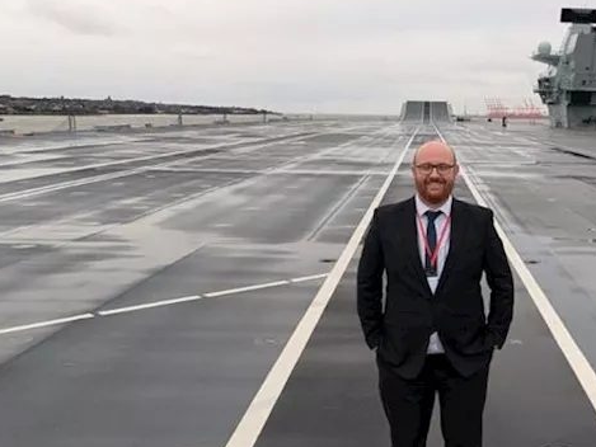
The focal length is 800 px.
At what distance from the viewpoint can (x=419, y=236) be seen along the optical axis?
3743 mm

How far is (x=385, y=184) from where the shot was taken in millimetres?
23657

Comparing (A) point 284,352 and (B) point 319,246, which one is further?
(B) point 319,246

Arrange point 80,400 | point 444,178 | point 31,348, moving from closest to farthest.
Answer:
1. point 444,178
2. point 80,400
3. point 31,348

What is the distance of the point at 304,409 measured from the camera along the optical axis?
574 cm

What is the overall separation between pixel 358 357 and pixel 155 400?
169 centimetres

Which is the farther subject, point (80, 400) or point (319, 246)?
point (319, 246)

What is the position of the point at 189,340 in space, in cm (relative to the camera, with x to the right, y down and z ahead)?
(-92, 106, 763)

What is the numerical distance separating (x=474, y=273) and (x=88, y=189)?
19063 millimetres

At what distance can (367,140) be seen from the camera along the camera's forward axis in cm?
5908

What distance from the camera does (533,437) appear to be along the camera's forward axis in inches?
197

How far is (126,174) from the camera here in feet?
87.5

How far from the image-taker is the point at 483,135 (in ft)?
239

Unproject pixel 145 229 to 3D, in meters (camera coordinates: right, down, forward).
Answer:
(-2.52, 0.09, 14.82)

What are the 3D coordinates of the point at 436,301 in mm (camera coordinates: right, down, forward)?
(652, 368, 3695)

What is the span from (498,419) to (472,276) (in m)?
2.09

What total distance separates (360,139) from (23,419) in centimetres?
5626

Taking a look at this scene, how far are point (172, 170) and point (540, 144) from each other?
32.4m

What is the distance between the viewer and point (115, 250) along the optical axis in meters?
12.6

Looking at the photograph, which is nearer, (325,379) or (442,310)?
(442,310)

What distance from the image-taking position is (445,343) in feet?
12.1

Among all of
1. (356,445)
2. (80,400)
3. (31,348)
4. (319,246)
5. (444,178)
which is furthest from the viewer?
(319,246)

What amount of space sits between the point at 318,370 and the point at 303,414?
37.9 inches
